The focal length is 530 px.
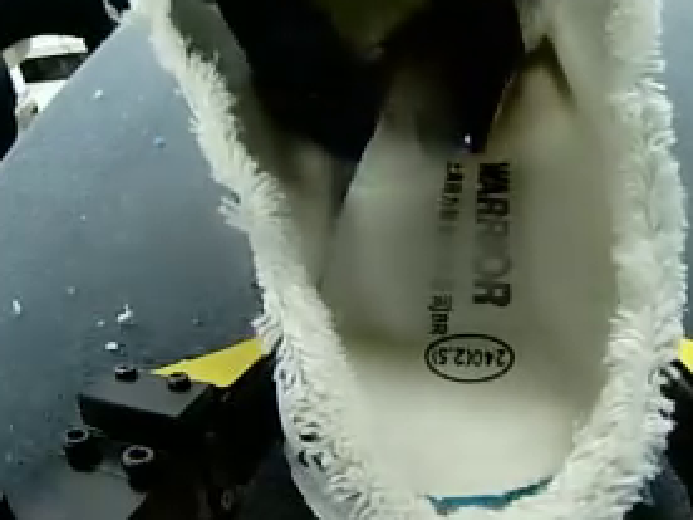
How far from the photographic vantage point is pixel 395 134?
14.7 cm

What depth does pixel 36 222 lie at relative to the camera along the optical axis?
0.177 m

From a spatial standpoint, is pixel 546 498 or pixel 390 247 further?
pixel 390 247

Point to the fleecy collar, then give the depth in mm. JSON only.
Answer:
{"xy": [631, 315], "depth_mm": 78}

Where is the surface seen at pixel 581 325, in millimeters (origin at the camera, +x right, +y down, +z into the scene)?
(47, 15, 101)

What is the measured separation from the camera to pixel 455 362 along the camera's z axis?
0.349 ft

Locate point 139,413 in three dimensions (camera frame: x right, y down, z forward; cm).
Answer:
(-3.3, 2.5, 7.7)

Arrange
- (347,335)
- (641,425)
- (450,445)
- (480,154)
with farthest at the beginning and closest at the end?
(480,154) > (347,335) > (450,445) > (641,425)

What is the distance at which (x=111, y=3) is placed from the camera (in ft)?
3.702

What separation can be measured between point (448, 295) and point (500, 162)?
0.134ft

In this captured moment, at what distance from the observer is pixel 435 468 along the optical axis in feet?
0.299

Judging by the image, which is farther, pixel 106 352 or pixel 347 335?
pixel 106 352

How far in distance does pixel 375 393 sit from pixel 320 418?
0.021 m

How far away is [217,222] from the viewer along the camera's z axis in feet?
0.550

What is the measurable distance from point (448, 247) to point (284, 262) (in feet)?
0.142

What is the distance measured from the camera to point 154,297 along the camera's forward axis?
0.150 meters

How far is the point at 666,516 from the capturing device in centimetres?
9.3

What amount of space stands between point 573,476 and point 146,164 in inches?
6.90
